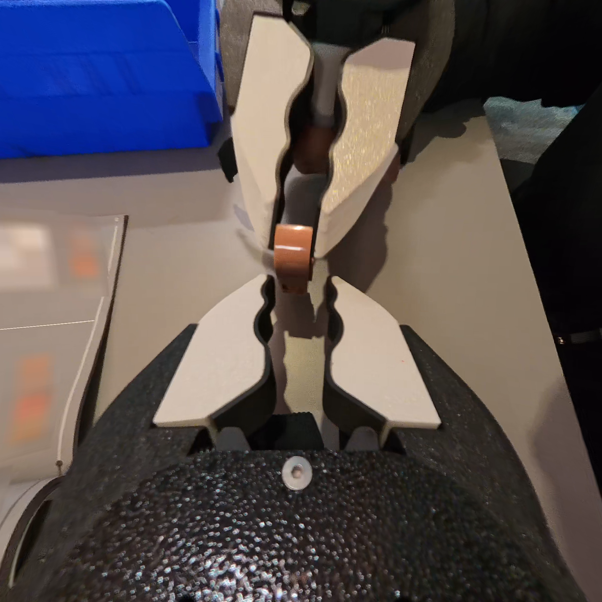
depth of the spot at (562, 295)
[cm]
19.4 cm

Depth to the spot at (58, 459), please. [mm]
137 mm

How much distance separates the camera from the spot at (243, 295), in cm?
10.8 cm

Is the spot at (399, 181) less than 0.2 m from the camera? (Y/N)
N

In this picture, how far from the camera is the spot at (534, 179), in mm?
238 mm

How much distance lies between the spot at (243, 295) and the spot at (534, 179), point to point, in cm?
30.0 cm

